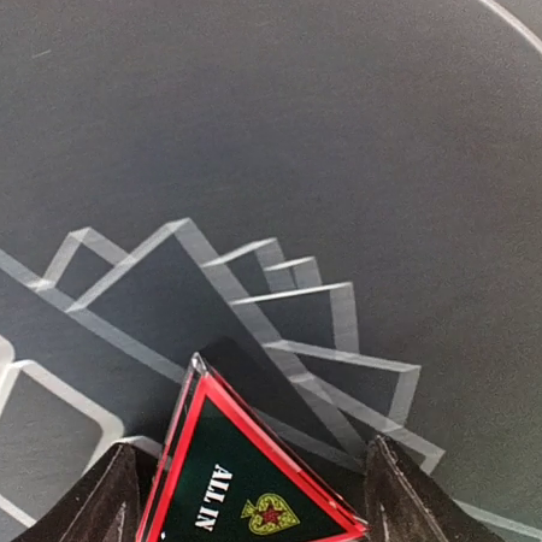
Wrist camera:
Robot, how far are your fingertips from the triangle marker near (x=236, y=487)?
8 mm
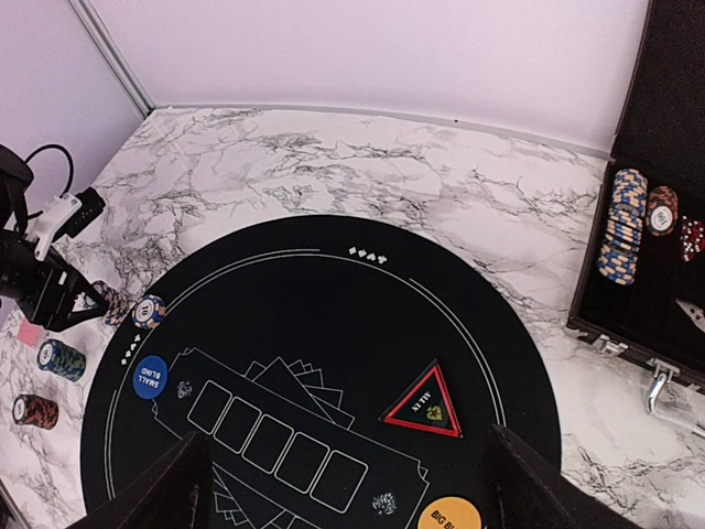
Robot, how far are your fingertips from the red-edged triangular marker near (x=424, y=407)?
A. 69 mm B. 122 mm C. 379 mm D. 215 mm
D
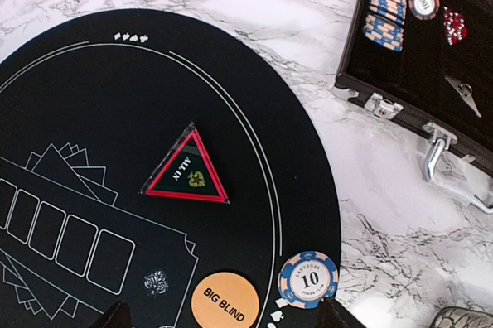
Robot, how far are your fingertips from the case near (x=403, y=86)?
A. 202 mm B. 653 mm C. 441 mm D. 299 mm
A
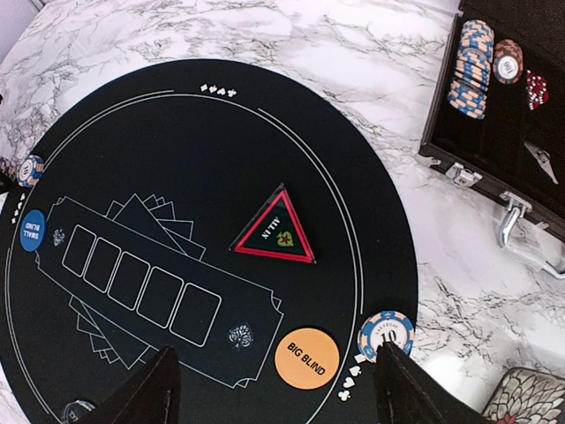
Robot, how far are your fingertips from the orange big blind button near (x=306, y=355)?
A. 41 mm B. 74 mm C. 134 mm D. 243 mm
C
